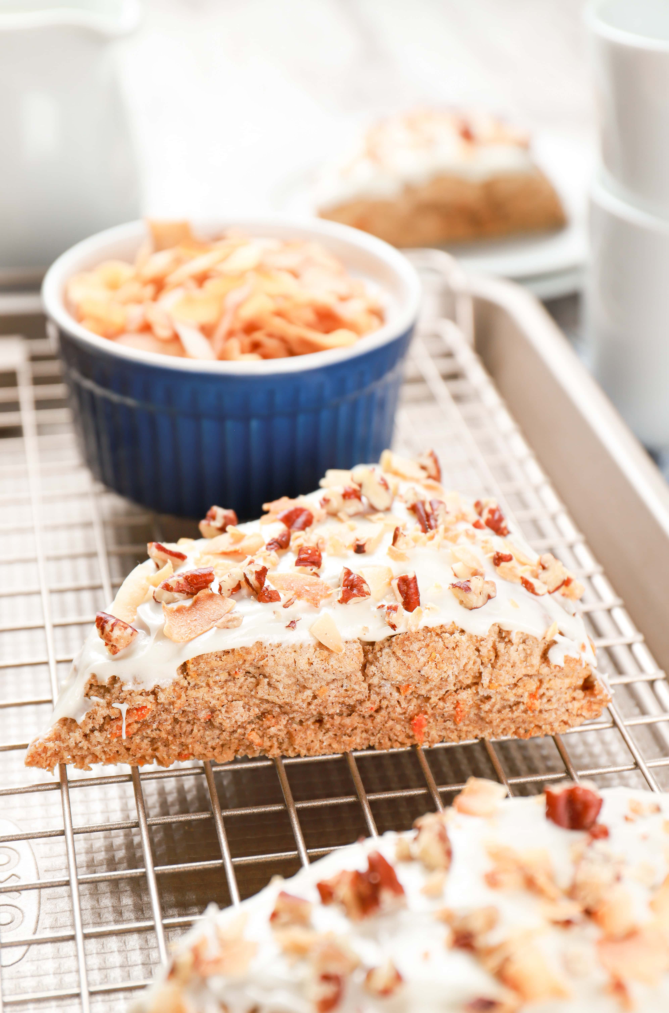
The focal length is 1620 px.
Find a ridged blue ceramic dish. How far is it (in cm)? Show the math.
Position in the image: (234, 403)
Edge pixels: (76, 415), (401, 364)
Size in the image = √((401 − 76)² + (415 − 364)²) = 329 px
Actual size ≈ 8.4 cm
Depth = focal length × actual size ÷ size in the image = 1620 × 8.4 ÷ 329 = 41.4 cm
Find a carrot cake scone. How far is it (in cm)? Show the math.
Position in the image: (330, 633)
Edge pixels: (71, 674), (581, 593)
Size in the image = √((581 − 71)² + (674 − 593)²) = 516 px
Actual size ≈ 11.2 cm
Depth = focal length × actual size ÷ size in the image = 1620 × 11.2 ÷ 516 = 35.2 cm
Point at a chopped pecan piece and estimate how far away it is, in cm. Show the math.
Position in the image: (363, 888)
Edge pixels: (321, 896), (401, 883)
Size in the image = √((401 − 321)² + (896 − 883)²) = 81 px
Actual size ≈ 1.5 cm
Depth = focal length × actual size ÷ size in the image = 1620 × 1.5 ÷ 81 = 30.0 cm
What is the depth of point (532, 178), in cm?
57.2
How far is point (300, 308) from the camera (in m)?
0.411
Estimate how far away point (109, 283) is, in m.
0.428
